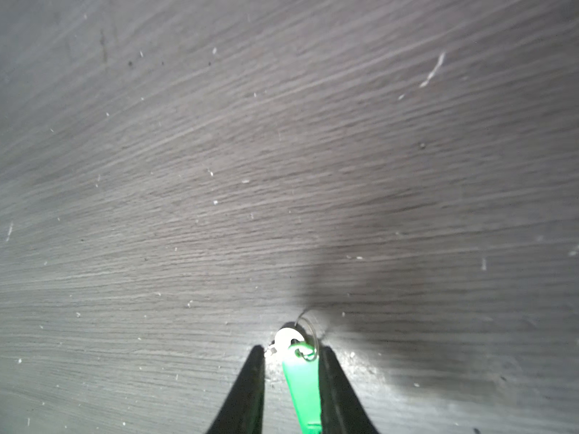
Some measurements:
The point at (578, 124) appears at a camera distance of 2.9 inches.
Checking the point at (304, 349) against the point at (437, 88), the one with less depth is the point at (437, 88).
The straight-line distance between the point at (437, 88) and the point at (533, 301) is 3.0 inches.
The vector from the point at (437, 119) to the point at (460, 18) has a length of 1.3 inches.
